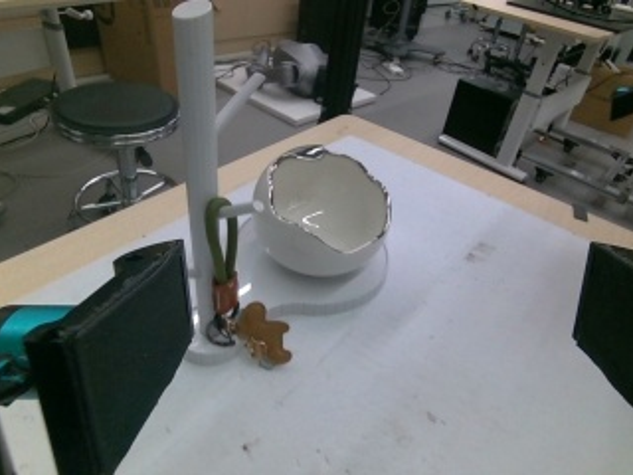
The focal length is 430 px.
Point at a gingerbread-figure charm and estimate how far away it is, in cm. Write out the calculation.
Pixel: (264, 333)
Edges: (239, 315), (289, 357)
Apparent size = √((289 − 239)² + (357 − 315)²) = 65 px
Real size ≈ 5.4 cm
Depth = focal length × real size / apparent size = 430 × 5.4 / 65 = 35.7 cm
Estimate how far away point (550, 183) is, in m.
2.188
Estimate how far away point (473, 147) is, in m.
2.266
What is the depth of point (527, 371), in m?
0.390
